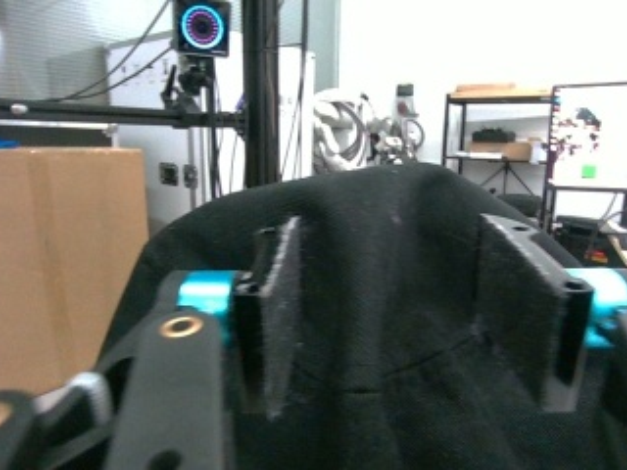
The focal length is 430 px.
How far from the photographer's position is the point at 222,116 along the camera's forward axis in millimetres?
1172

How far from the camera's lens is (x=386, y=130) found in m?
3.260

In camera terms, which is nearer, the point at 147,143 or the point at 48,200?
the point at 48,200

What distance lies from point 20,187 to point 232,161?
70.1 centimetres

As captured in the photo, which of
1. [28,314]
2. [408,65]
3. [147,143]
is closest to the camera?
[28,314]

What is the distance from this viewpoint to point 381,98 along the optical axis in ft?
11.554

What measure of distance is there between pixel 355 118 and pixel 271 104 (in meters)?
1.801

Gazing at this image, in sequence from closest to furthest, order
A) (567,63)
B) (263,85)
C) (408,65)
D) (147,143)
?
(263,85), (147,143), (567,63), (408,65)

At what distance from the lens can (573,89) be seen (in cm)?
141.5

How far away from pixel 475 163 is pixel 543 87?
0.731 meters

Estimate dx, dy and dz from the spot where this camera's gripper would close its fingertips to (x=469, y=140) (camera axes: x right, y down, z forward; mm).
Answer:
(1173, -732, 3055)

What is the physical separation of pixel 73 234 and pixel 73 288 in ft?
0.650

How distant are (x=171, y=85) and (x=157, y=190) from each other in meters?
1.032

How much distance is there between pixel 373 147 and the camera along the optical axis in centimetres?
316.4

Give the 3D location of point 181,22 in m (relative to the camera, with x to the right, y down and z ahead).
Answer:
(-0.306, -0.495, 1.013)

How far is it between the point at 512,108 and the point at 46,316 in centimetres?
300.4

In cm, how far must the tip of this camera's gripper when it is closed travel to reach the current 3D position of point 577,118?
165.4

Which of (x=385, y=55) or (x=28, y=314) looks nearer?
(x=28, y=314)

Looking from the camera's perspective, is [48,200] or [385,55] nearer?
[48,200]

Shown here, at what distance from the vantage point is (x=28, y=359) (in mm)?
1523

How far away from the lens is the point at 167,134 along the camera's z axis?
78.86 inches

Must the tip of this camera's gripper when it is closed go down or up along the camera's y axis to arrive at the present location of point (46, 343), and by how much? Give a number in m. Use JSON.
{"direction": "down", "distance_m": 0.374}

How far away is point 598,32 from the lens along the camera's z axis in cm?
249.7

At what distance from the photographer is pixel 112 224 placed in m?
1.665

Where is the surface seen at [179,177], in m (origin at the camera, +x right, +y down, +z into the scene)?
(-0.613, -0.266, 2.012)

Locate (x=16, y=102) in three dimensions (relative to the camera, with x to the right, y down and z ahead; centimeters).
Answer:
(-59.0, -26.4, 89.3)

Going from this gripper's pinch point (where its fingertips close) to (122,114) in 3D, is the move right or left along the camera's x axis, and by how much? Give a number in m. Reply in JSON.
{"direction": "left", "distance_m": 0.462}
